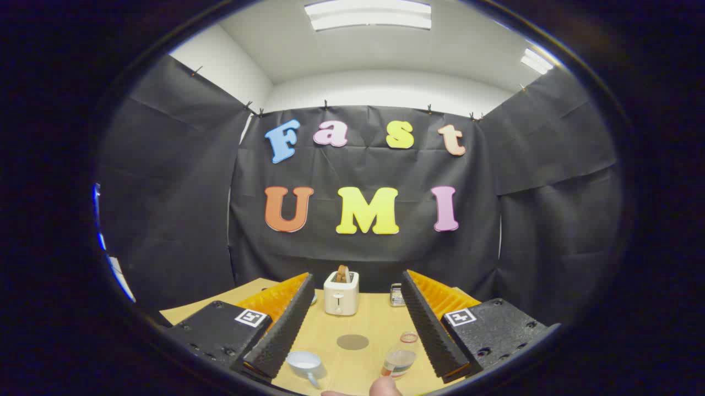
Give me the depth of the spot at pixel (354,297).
59.5 cm

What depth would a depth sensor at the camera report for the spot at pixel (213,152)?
93.0 cm

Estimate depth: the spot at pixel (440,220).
94.2 cm

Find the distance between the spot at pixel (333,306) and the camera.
56.9 cm

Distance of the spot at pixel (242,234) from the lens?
103.6 cm

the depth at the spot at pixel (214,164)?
94.3 cm

